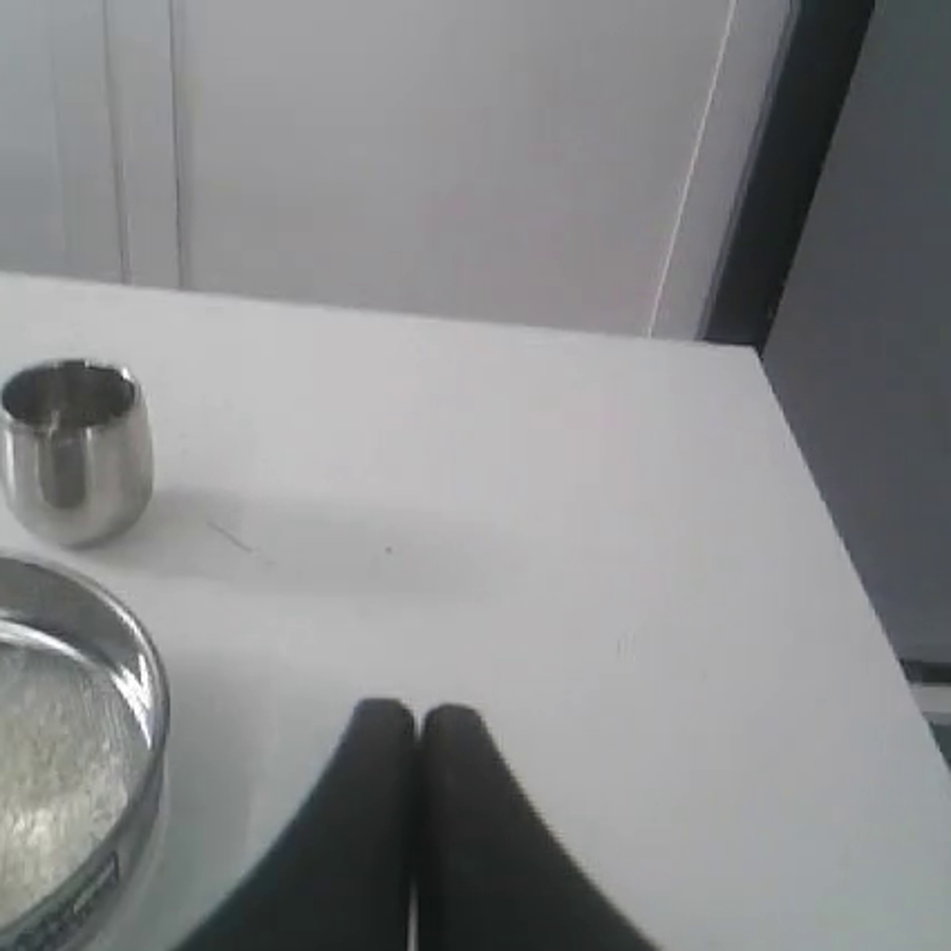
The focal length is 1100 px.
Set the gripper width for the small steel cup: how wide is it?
That'd be about 2.9 inches.
